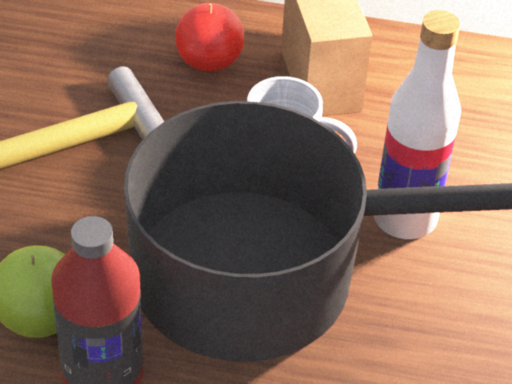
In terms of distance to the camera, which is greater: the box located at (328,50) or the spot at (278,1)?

the spot at (278,1)

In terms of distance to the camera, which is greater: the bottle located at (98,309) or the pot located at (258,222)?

the pot

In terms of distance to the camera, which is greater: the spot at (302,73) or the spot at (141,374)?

the spot at (302,73)

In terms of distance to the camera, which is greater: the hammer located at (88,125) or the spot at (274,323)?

the hammer located at (88,125)

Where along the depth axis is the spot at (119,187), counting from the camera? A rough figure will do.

approximately 1.2 m

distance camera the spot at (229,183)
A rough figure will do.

approximately 1.2 m

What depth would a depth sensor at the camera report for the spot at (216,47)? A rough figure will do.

approximately 1.3 m

